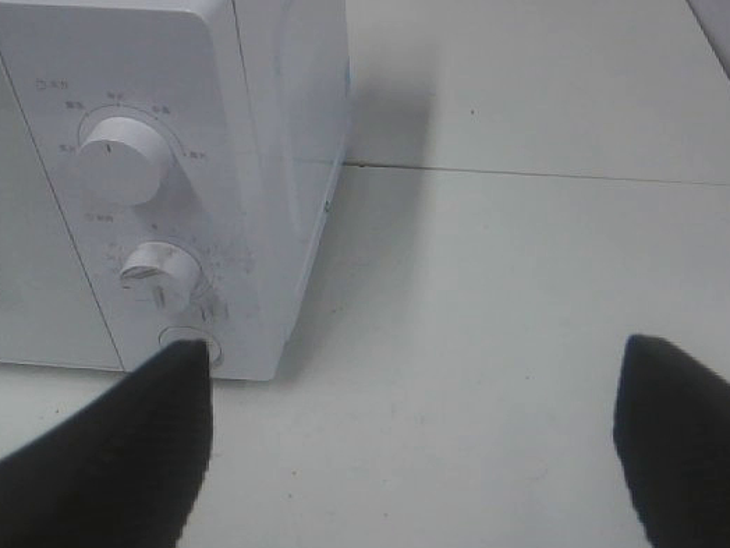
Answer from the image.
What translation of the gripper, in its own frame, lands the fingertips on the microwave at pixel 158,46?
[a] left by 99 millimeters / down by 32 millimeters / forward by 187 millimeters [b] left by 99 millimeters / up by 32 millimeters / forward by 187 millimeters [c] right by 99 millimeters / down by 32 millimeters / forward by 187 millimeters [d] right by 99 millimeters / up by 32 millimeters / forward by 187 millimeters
[b] left by 99 millimeters / up by 32 millimeters / forward by 187 millimeters
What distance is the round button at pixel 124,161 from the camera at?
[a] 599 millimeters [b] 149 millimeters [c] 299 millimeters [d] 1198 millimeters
[c] 299 millimeters
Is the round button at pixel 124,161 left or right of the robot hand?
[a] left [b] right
[a] left
